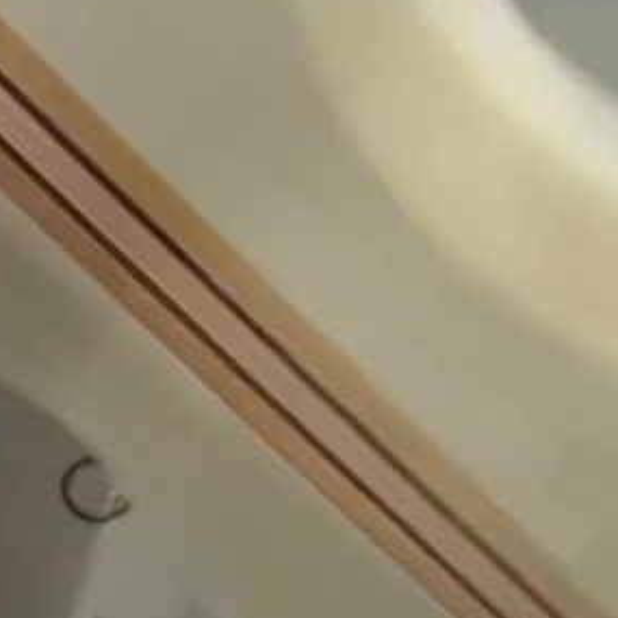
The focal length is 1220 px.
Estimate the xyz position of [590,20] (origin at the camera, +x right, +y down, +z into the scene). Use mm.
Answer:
(179, -184, 837)

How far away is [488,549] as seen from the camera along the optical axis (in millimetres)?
366

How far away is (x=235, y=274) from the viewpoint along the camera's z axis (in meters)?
0.334

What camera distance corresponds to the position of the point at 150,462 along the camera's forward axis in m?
1.513

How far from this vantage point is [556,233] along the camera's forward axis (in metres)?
0.278

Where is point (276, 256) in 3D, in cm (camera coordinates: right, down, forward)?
(-0.9, -1.3, 32.4)

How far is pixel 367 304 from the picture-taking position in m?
0.322

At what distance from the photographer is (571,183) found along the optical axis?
0.887 feet

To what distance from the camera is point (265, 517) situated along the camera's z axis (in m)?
1.481

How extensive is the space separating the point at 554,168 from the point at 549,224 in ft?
0.044

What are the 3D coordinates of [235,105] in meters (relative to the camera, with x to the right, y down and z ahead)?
(-0.017, -0.047, 0.287)

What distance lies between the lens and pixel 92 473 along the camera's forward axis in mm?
1524

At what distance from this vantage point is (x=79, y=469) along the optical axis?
1.527 m

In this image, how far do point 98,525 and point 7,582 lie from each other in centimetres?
14.0
